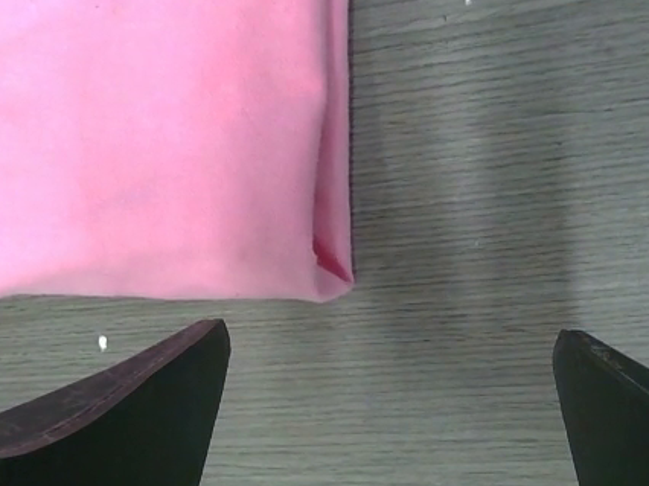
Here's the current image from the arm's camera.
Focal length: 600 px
Question: In which direction and by how much should the end effector translate sideways to align with the pink cloth seen at [130, 72]?
Answer: Left: 7.9 cm

Question: Along the line the hand is pointing, how far ahead of the fingertips does the pink cloth seen at [130, 72] lie?
Answer: About 8.0 cm

